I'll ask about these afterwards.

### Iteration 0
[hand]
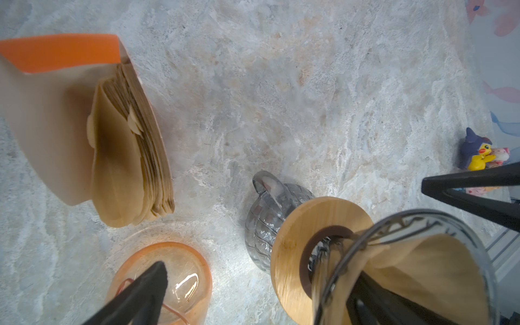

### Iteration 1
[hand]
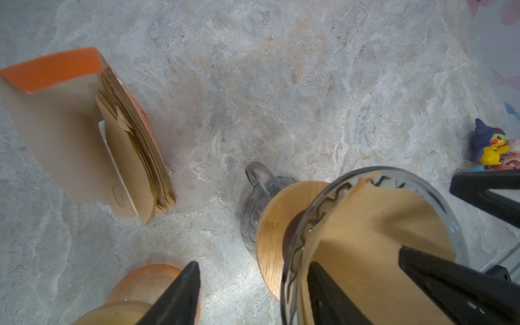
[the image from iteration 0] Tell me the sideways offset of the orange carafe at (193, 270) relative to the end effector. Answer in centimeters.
7.3 cm to the left
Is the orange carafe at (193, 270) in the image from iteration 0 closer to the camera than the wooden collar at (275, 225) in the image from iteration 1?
nope
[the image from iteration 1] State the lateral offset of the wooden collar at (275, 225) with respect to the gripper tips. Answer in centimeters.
1.7 cm to the right
